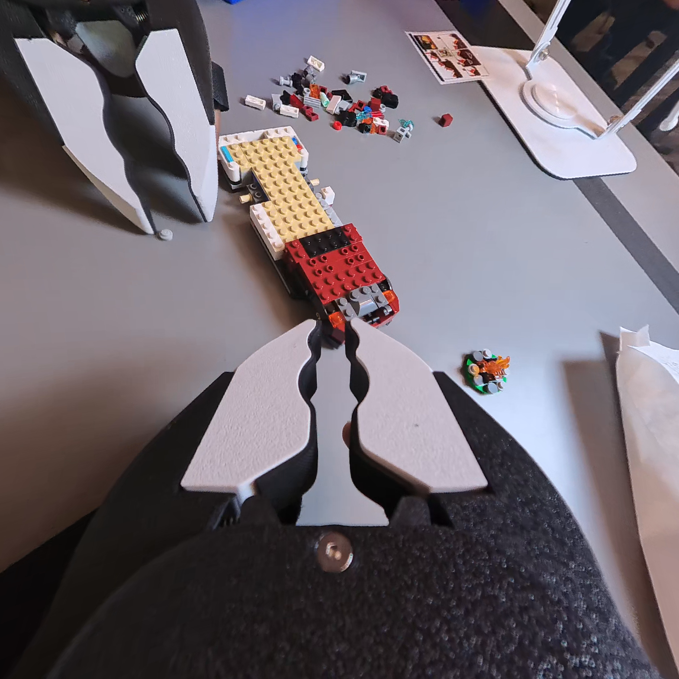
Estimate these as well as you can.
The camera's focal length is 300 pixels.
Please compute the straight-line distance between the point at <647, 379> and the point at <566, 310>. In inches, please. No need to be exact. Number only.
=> 3
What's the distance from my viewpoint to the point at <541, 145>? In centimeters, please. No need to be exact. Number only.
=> 35
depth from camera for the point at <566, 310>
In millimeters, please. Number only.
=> 265
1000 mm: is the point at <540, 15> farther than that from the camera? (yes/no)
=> yes
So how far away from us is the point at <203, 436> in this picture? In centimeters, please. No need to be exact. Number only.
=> 7
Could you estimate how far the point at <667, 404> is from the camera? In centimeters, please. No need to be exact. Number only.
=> 20
